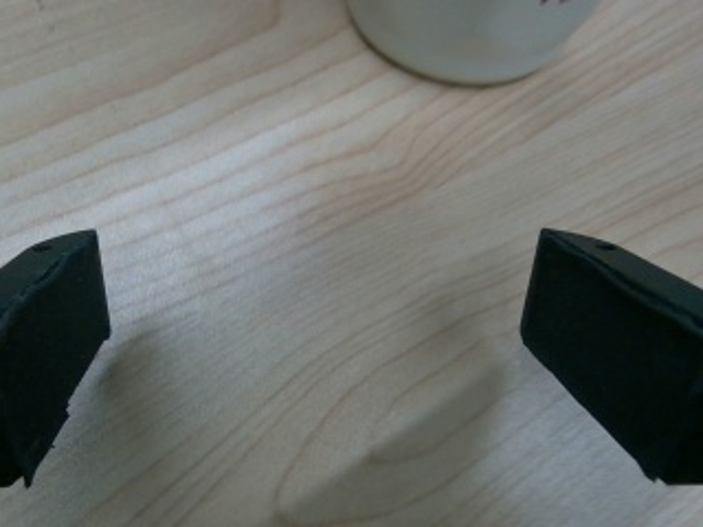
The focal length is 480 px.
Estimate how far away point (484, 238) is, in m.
0.119
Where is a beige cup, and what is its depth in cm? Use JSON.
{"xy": [464, 40], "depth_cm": 12.8}
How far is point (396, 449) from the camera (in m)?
0.098
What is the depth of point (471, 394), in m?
0.103
